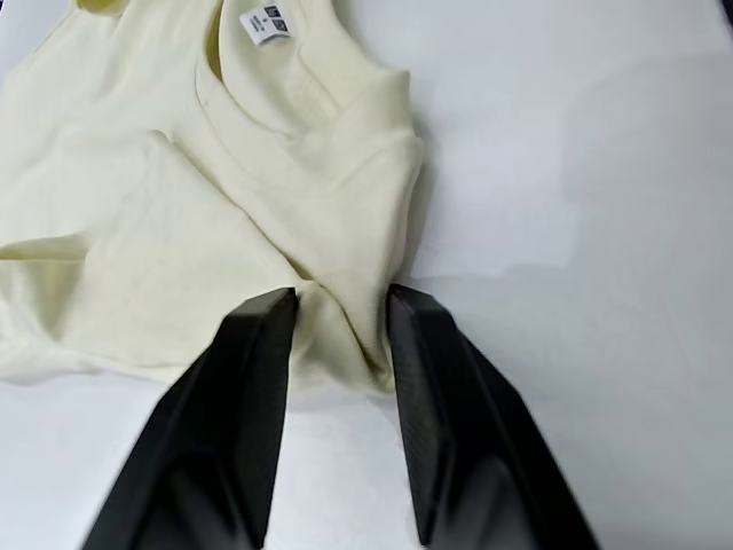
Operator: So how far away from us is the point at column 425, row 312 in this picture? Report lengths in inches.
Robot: 3 inches
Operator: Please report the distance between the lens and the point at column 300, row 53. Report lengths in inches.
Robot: 5 inches
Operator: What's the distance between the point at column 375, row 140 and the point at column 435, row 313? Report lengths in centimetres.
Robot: 6 centimetres
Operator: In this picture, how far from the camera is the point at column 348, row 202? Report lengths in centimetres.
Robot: 10 centimetres
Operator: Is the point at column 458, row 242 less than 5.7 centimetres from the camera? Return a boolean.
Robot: False
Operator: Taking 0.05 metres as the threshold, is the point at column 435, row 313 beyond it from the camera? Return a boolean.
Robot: True
